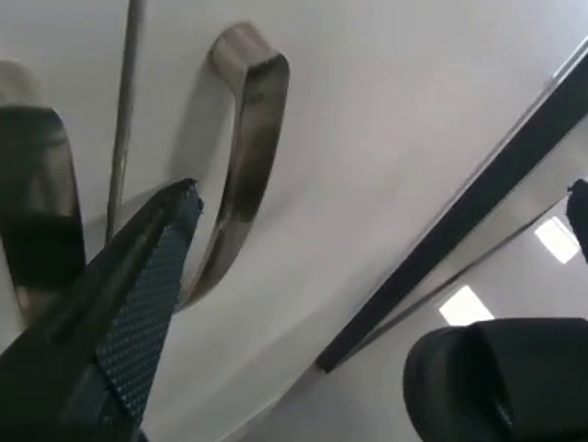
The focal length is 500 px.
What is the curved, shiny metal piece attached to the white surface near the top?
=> A metal handle
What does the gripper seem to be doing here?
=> It seems to be reaching for a handle to open or close a white cabinet.
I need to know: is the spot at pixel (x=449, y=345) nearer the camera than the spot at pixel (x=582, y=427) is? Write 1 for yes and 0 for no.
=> 0
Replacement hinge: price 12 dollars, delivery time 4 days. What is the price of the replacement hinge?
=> The replacement hinge costs 12 dollars.
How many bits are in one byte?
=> Eight bits
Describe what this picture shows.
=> A black gripper is close to white panels with curved metal handles, and bright rectangular patches of light show on a pale surface to the lower right.
